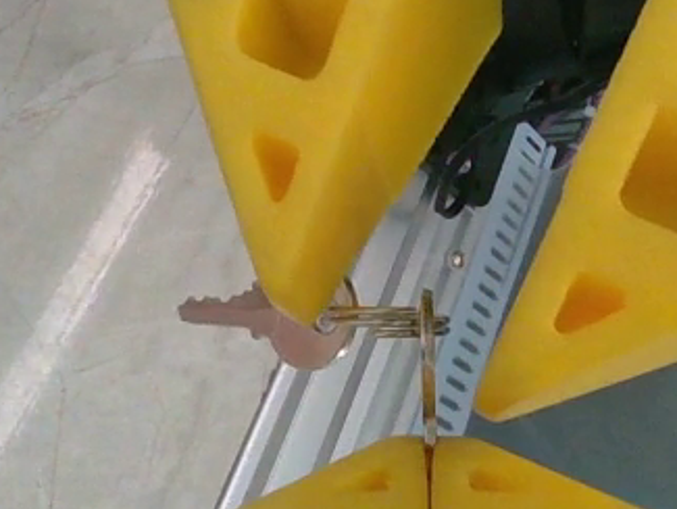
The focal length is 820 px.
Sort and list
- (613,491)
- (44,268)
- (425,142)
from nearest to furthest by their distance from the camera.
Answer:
(425,142), (44,268), (613,491)

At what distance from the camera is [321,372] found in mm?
390

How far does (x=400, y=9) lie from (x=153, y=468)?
11.39 inches

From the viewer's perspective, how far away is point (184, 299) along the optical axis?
342 mm

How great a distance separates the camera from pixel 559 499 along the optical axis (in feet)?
0.25

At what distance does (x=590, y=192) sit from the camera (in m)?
0.07

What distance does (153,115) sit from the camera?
1.077 feet

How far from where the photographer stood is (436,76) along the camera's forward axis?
0.329 feet

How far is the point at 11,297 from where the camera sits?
298 mm

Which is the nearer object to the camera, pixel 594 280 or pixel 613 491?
pixel 594 280

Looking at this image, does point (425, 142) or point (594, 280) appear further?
point (425, 142)

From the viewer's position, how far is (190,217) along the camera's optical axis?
341mm

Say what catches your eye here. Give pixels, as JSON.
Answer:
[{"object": "key ring", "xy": [430, 370]}]

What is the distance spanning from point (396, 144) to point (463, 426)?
379 millimetres

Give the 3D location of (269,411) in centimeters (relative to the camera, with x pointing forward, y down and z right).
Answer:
(37.1, 6.8, -2.9)

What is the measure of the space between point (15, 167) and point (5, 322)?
0.175 feet

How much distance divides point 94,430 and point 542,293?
0.28 metres

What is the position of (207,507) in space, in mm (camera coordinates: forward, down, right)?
(354, 103, -53)
